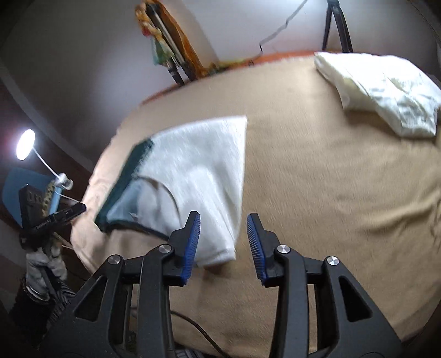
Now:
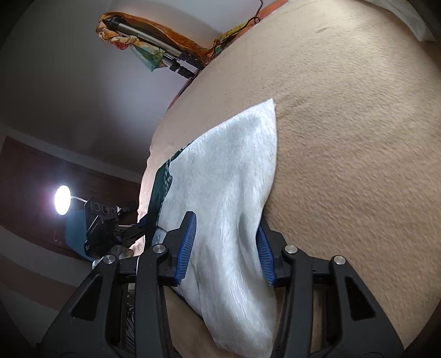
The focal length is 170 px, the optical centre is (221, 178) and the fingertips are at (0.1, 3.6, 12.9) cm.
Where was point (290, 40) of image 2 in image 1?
[268, 88]
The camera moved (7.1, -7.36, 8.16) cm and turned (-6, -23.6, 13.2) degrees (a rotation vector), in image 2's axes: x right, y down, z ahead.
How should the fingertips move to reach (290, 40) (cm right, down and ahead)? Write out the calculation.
Match in image 1: (268, 88)
Lens distortion: too large to triangulate
Depth by eye ~ 12.1 cm
Right of the camera ~ 7.2 cm
Down from the camera ~ -14.2 cm
From the fingertips = (right, down, depth) - fingertips = (7.2, -14.2, 12.1) - (0.1, 3.6, 12.9) = (7.1, -17.8, -0.8) cm
Would the fingertips close on that exact spot? no
